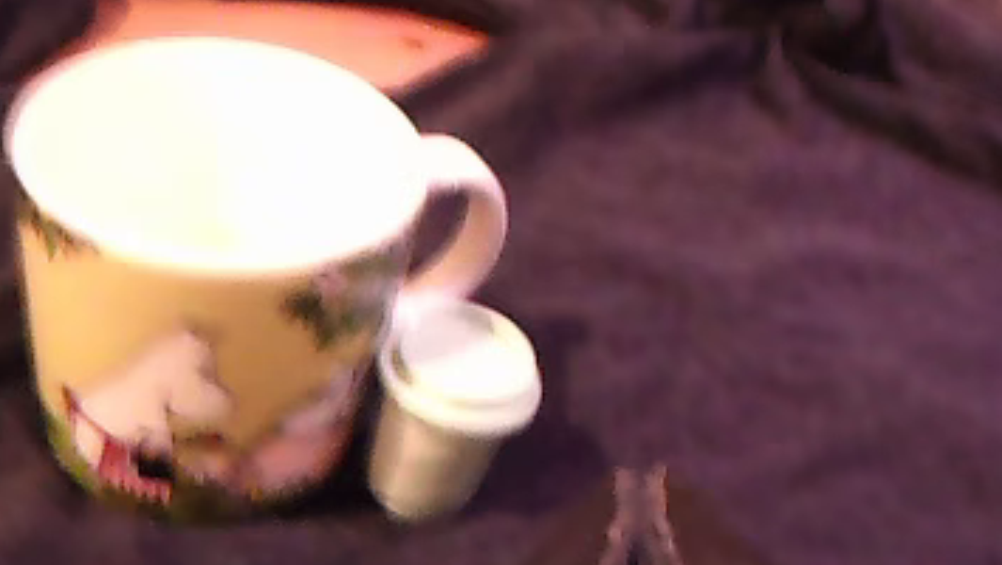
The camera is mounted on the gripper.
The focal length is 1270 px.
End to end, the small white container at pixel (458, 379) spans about five centimetres.
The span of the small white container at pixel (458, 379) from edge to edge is three centimetres.
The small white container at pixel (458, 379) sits twenty-eight centimetres from the camera.
